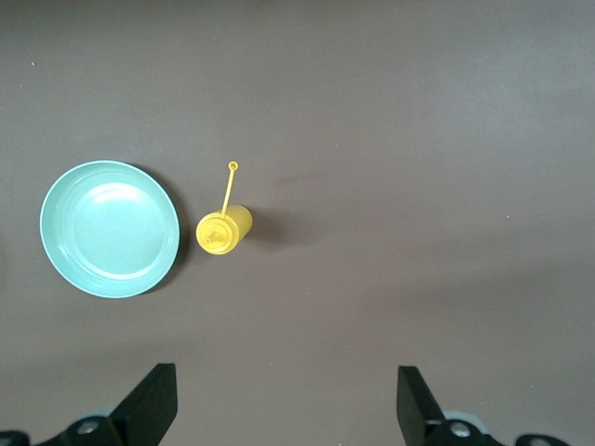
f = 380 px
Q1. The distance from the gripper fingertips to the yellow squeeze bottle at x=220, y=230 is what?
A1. Around 0.275 metres to the yellow squeeze bottle at x=220, y=230.

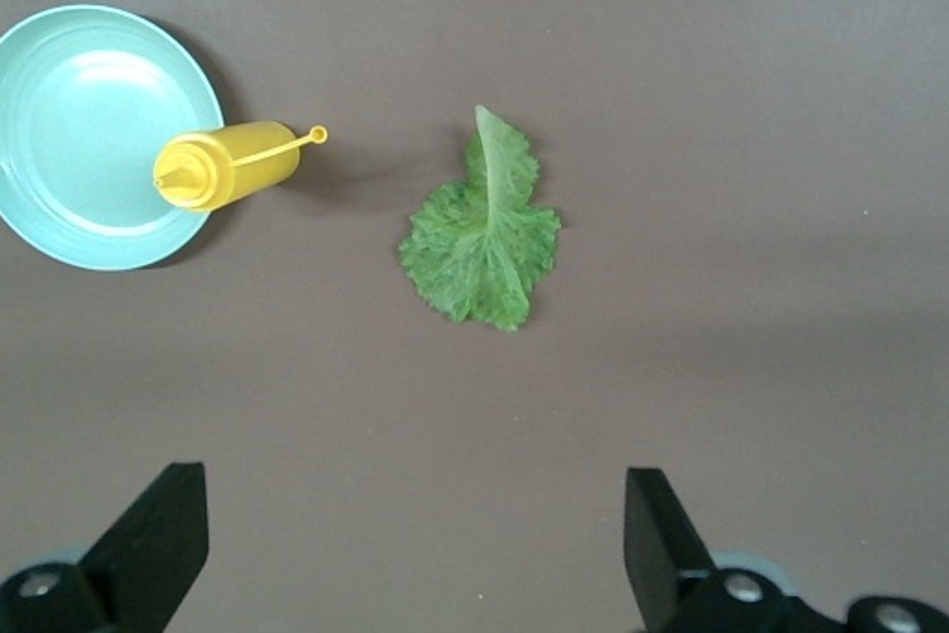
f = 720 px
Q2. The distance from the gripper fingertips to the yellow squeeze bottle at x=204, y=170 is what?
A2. Around 0.291 metres to the yellow squeeze bottle at x=204, y=170.

